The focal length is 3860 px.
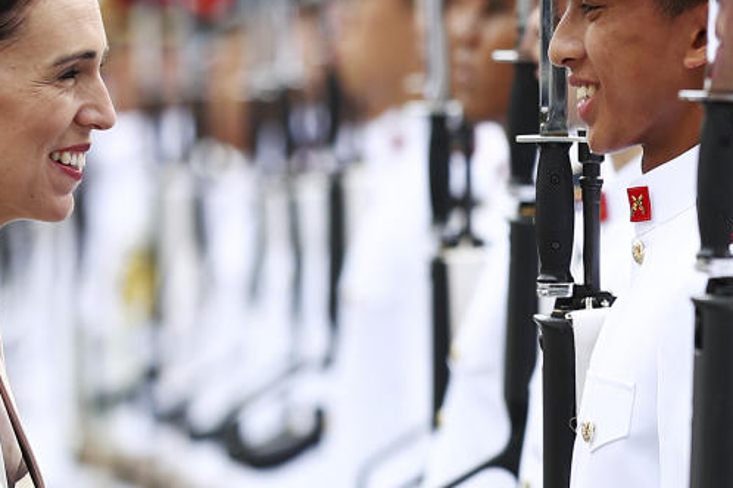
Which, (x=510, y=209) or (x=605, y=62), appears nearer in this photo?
(x=605, y=62)

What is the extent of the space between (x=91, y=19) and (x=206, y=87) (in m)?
13.0

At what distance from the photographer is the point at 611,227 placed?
24.8 feet

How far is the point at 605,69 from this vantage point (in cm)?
630

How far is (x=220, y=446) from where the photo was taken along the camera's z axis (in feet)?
45.6

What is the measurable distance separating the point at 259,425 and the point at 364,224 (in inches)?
110

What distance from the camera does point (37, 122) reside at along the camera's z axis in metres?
5.97

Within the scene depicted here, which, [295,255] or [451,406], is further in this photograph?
[295,255]

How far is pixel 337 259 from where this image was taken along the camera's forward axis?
12165 millimetres

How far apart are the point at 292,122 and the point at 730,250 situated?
9123mm

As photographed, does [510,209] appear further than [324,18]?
No

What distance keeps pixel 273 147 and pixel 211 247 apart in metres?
1.92

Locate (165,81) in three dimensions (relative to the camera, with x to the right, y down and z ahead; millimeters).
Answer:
(-1056, -855, 20248)

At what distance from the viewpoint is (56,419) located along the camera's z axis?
20009 millimetres

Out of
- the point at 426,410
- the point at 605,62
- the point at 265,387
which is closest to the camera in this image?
the point at 605,62

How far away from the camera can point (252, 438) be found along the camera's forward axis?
13.8m

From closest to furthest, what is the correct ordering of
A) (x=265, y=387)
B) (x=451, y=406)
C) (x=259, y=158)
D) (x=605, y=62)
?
1. (x=605, y=62)
2. (x=451, y=406)
3. (x=265, y=387)
4. (x=259, y=158)

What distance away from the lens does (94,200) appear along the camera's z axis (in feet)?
67.1

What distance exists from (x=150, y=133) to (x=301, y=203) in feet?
20.7

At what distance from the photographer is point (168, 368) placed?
17451 millimetres

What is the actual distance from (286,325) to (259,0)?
2.23 metres

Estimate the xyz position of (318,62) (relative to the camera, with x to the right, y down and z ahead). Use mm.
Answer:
(-196, -744, 15773)

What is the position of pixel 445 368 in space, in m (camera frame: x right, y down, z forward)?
(0.18, 0.28, 8.78)
